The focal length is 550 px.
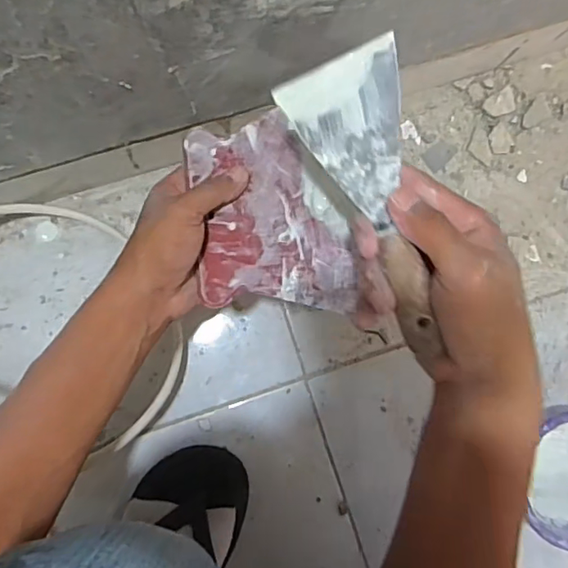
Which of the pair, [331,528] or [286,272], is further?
[331,528]

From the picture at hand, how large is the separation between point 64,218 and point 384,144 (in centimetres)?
38.1

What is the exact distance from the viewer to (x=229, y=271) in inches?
15.81

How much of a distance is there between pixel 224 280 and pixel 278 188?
0.079m

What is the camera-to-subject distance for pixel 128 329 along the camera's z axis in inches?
14.90

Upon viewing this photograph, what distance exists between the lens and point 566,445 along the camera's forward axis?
56.3 centimetres

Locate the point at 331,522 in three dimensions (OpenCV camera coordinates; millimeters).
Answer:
(47, 240, 551)

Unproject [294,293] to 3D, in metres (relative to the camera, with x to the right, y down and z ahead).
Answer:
(0.007, 0.007, 0.395)

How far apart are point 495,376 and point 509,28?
0.347 m

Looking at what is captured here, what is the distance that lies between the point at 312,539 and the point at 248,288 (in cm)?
29.9

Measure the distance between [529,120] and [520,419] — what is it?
41.5cm

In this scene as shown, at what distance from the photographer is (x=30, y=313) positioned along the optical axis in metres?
0.552

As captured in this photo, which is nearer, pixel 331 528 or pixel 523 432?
pixel 523 432

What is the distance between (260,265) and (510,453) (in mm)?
203

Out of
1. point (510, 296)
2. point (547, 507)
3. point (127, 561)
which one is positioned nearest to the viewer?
point (127, 561)

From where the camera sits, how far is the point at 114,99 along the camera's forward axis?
0.392 metres

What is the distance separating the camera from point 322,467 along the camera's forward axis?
55.8 cm

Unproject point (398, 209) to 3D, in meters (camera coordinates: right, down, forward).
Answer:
(0.062, -0.041, 0.296)

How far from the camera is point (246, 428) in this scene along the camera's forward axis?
55.5cm

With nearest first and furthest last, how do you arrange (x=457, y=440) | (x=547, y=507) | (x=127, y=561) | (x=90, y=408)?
(x=127, y=561)
(x=457, y=440)
(x=90, y=408)
(x=547, y=507)

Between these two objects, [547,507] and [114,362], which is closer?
[114,362]

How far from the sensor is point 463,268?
0.276 m

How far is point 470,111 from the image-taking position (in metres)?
0.595
